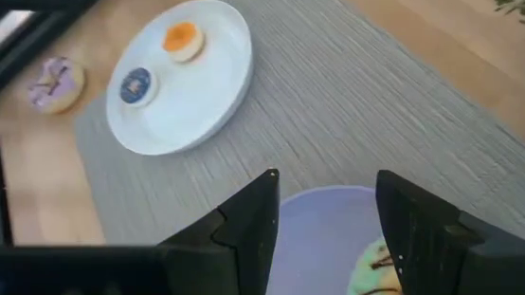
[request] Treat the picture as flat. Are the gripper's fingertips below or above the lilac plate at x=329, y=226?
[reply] above
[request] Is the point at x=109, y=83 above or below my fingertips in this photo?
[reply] above
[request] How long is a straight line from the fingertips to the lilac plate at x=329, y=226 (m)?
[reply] 0.149m
